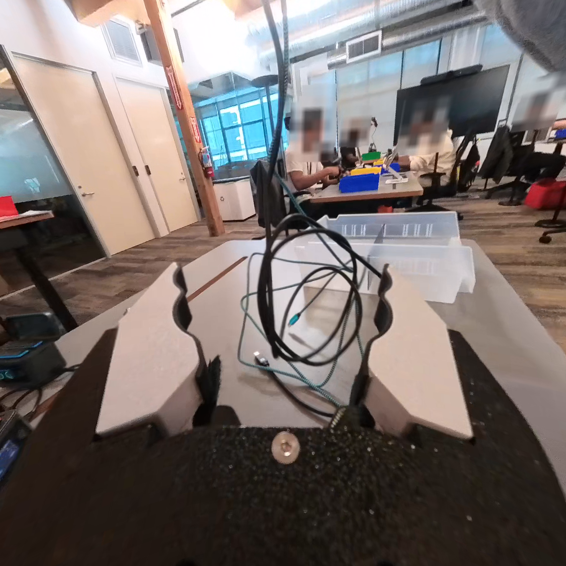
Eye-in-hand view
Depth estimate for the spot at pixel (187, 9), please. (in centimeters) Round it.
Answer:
331
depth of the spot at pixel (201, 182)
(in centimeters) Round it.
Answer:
351
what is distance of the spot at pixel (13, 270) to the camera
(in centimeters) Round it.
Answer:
282
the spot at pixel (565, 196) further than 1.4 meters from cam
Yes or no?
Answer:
yes
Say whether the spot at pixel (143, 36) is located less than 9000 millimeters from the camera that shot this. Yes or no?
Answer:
yes
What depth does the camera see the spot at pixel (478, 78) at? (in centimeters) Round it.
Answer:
409
